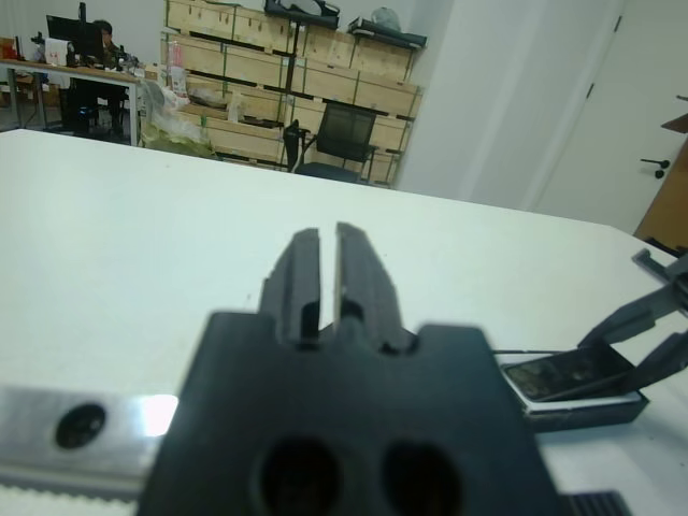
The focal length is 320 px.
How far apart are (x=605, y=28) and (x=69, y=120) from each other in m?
4.80

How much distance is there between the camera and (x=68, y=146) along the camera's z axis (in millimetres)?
566

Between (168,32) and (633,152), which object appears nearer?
(633,152)

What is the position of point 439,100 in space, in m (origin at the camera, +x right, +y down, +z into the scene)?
(0.929, -1.339, 2.652)

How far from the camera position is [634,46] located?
2.06 meters

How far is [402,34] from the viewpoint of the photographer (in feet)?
9.39

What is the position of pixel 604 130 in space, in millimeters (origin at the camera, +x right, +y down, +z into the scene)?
(1986, -932, 2233)

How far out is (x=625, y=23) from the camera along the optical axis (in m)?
2.16

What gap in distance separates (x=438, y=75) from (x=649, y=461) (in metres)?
2.98

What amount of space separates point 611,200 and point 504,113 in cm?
106.6

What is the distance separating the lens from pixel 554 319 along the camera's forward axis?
338mm

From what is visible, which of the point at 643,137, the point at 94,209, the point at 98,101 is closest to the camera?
the point at 94,209

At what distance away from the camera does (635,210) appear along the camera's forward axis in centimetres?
190.2

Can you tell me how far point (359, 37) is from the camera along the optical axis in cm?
295.2

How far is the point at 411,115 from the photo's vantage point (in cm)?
289.1

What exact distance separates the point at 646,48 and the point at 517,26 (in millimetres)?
868
